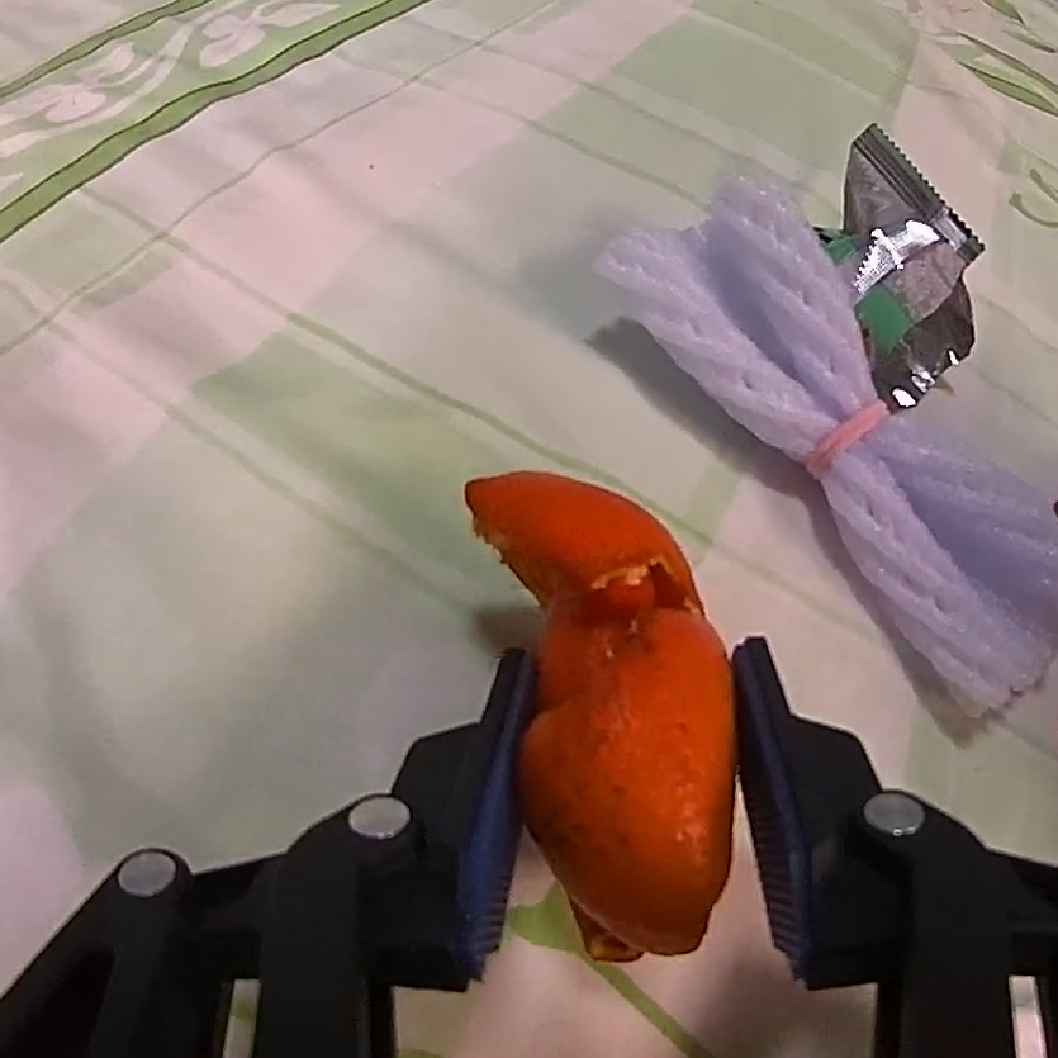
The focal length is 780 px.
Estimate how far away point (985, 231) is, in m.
0.312
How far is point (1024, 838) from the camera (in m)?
0.156
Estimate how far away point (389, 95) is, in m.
0.254
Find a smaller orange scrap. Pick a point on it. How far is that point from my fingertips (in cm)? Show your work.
Where the fingertips would meet: pixel (629, 682), depth ≈ 13.1 cm
Smaller orange scrap: pixel (627, 757), depth ≈ 9.1 cm
Forward = object depth - fingertip depth = 9.1 - 13.1 = -4.0 cm
Right of the fingertips ≈ 0.0 cm
Down from the fingertips ≈ -0.1 cm
Total distance = √(forward² + right² + down²) = √((-4.0)² + 0.0² + (-0.1)²) = 4.0 cm
